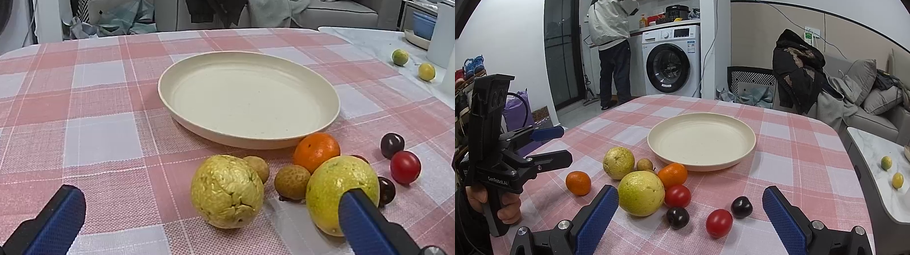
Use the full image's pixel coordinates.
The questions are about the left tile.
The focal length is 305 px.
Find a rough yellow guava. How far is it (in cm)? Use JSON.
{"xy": [227, 192], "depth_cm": 17.1}
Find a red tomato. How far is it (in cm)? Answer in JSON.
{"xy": [405, 167], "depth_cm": 21.9}
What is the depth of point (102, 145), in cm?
26.1
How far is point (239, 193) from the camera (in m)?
0.172
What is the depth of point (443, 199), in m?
0.208
